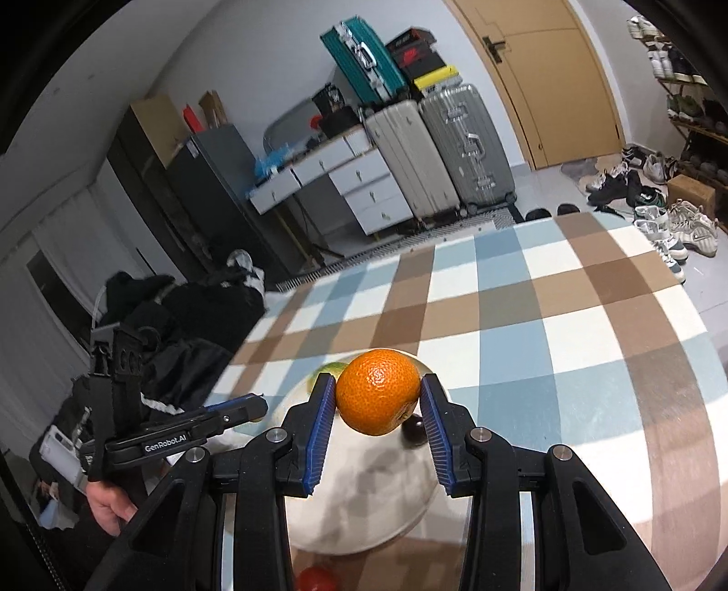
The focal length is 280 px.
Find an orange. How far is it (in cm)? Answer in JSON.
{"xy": [379, 397], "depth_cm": 11.2}
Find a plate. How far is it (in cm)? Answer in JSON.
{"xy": [355, 509], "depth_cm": 17.8}
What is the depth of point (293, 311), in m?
0.513
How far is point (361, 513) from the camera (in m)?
0.174
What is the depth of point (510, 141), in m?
1.506
